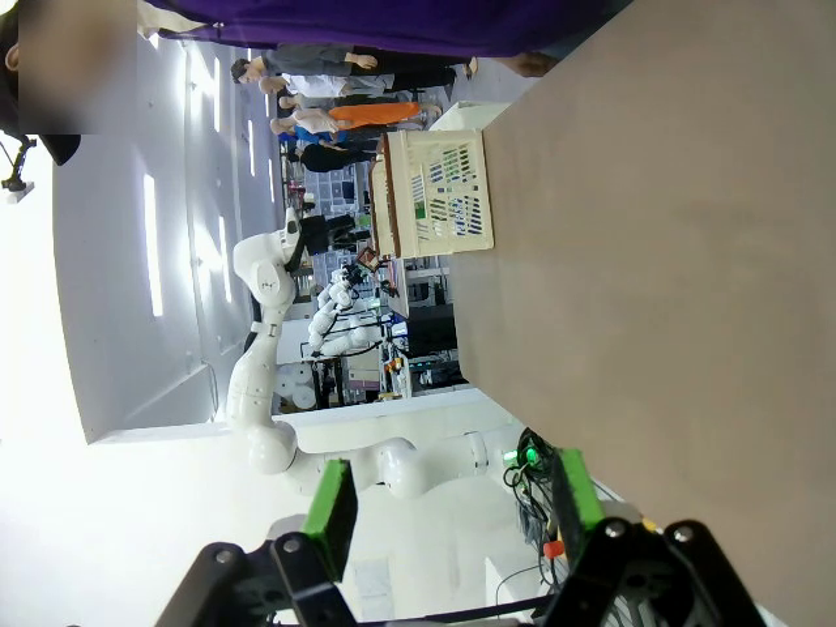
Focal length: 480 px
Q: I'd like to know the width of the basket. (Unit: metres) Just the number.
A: 0.177
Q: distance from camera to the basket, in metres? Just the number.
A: 0.860
